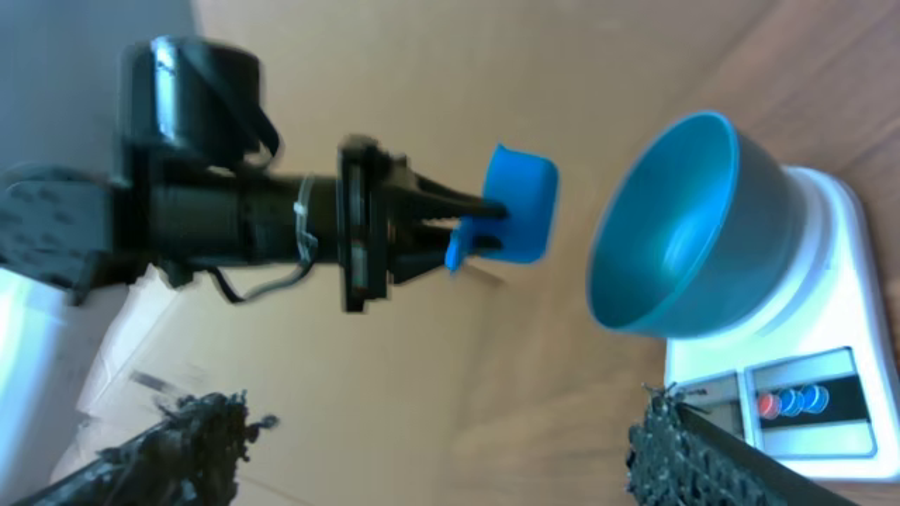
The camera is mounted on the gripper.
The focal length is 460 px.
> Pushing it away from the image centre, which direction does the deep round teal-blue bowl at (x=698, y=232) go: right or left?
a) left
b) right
b
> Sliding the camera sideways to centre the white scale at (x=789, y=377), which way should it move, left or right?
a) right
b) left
a
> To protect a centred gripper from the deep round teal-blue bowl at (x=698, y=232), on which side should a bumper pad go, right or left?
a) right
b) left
a
